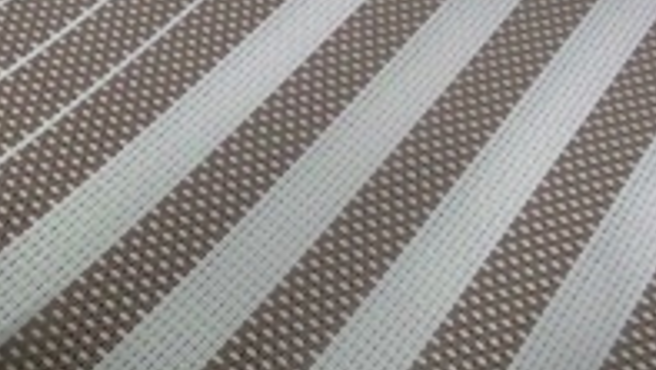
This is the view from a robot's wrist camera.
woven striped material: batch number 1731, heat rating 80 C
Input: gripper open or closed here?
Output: Can't tell, no gripper visible
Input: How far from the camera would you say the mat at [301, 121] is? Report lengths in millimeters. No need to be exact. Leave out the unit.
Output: 128
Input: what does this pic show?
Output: A close-up of a woven surface with diagonal brown and pale grey stripes.
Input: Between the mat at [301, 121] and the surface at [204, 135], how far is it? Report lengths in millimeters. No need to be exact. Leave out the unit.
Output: 17
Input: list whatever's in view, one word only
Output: Mat
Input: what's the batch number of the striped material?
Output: 1731
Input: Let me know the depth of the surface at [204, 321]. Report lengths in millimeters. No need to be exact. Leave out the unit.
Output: 109
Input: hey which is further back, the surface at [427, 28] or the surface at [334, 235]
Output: surface at [427, 28]
